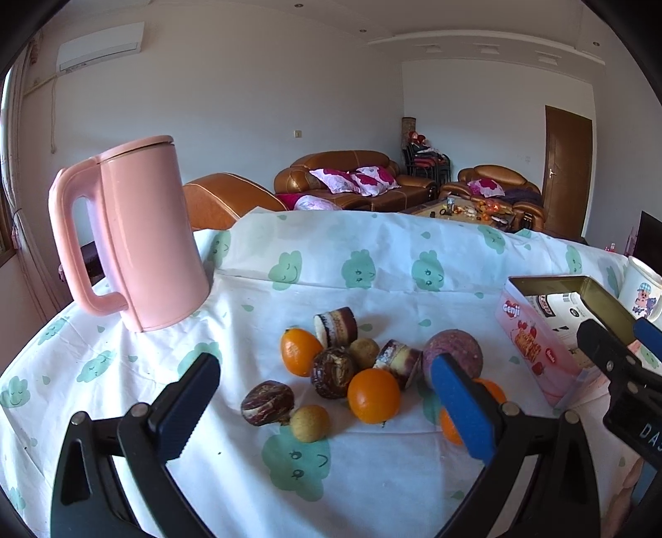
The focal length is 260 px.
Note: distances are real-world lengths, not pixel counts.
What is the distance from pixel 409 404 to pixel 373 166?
324.3 cm

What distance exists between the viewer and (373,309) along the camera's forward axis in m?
0.273

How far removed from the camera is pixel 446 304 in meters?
0.273

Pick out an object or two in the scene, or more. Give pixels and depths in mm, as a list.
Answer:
- white tablecloth (257, 331): 241 mm

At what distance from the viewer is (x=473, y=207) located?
194.7 cm

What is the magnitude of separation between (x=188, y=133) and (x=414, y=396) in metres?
2.432

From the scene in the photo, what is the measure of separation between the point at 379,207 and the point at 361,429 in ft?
7.811

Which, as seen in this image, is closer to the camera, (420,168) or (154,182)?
(154,182)

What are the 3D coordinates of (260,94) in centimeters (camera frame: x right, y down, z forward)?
(-71.0, -180.7, 210.4)

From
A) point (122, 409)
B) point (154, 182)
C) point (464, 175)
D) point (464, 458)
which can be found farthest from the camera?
point (464, 175)

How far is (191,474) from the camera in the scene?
0.106 meters

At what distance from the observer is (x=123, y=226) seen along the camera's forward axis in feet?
0.632

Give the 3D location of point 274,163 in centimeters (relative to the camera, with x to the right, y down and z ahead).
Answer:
(-60.0, -113.7, 252.3)

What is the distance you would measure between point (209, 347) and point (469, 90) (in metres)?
4.834

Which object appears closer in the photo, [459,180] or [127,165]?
[127,165]

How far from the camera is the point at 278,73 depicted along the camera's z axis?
2143mm

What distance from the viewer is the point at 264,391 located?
0.499 ft

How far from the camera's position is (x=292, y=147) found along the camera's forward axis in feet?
8.591
